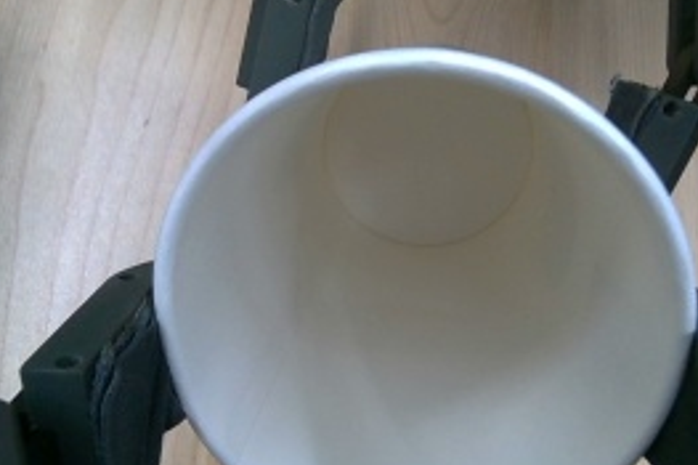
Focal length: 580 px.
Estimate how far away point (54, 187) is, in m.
0.171
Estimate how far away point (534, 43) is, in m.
0.219
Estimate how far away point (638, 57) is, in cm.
22.7
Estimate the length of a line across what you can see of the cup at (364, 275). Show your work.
Physical size ≈ 6.6 cm
Edges: (171, 211), (677, 380)
Apparent size = √((677 − 171)² + (380 − 211)²) = 533 px
